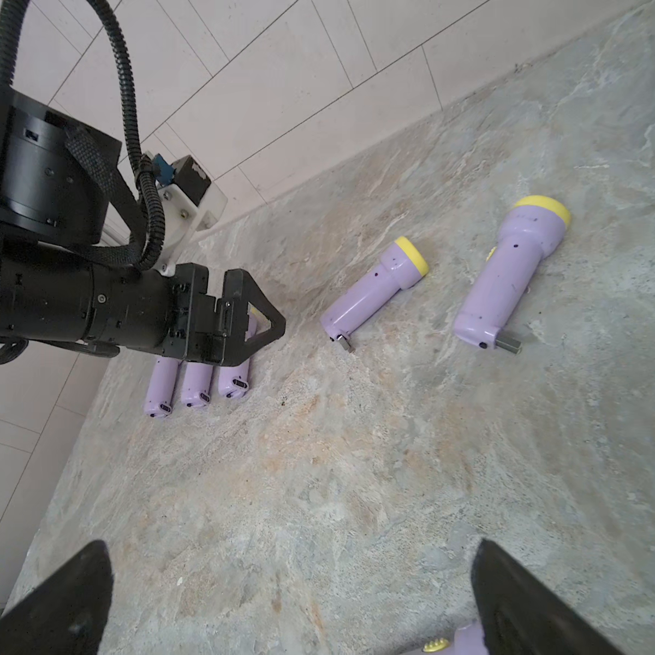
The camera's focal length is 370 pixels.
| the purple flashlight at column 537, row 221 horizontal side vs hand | right |
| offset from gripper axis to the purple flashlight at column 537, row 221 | right by 20.0 centimetres, up by 4.1 centimetres |
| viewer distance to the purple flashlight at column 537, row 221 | 29.5 centimetres |
